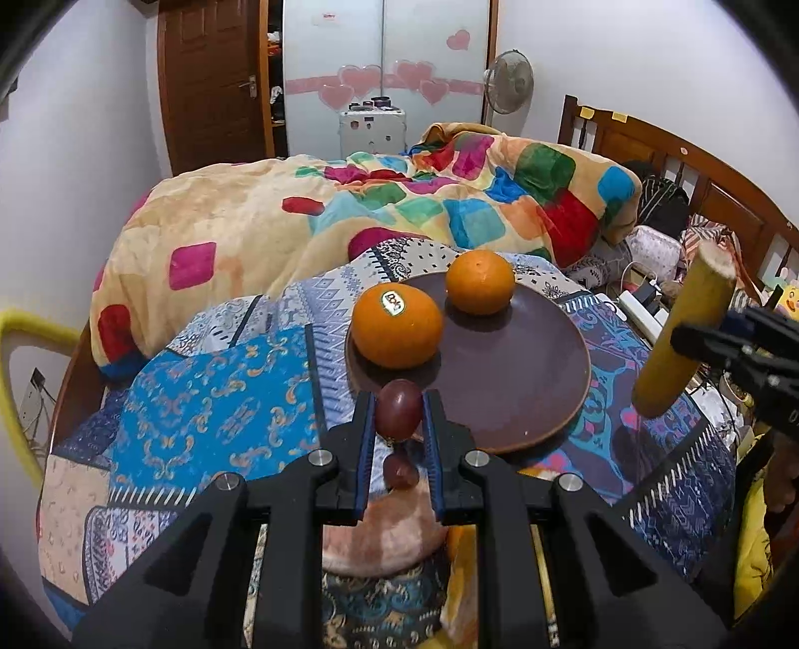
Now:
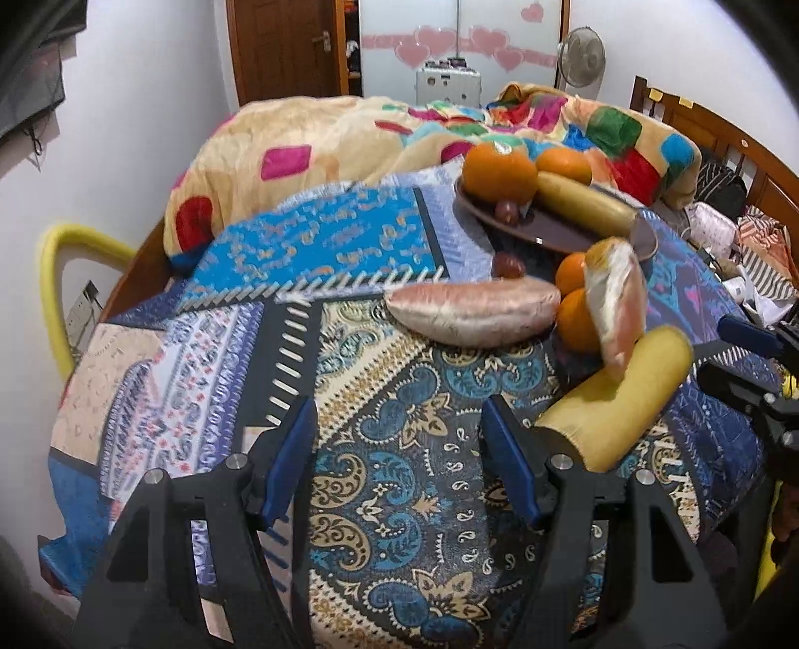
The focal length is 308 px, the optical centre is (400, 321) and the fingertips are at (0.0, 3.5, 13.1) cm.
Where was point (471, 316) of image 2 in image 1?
[352, 564]
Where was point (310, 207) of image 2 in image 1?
[201, 374]
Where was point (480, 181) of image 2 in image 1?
[370, 349]
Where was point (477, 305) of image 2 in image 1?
[357, 553]
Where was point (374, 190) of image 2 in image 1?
[264, 340]
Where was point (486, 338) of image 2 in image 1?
[371, 574]
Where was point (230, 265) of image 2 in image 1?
[140, 452]
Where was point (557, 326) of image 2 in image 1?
[444, 553]
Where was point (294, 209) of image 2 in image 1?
[187, 374]
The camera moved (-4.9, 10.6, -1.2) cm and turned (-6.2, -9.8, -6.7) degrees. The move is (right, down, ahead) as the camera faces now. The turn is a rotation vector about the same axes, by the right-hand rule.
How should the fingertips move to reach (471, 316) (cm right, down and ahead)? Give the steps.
In image 1: (352, 564)
Lens distortion: too large to triangulate
Depth by eye ~ 14.3 cm
Right of the camera = (x - centre x) * depth / focal length = (471 - 400) * 14.3 / 308 = 3.3 cm
Down from the camera = (y - centre y) * depth / focal length = (316 - 321) * 14.3 / 308 = -0.2 cm
From the fingertips = (right, down, depth) - fingertips = (3.3, -0.2, 14.3) - (0.0, 3.5, 13.1) = (3.3, -3.7, 1.2) cm
Is that point where the fingertips would close? no
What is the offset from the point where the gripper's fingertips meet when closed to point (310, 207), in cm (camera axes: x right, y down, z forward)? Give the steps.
In image 1: (201, 374)
Lens distortion: too large to triangulate
Depth by eye ~ 26.0 cm
Right of the camera ~ -8.2 cm
Down from the camera ~ -10.4 cm
From the fingertips = (right, down, depth) - fingertips = (-8.2, -10.4, 26.0) - (0.0, 3.5, 13.1) = (-8.2, -13.9, 12.9) cm
Is that point where the fingertips would close? no
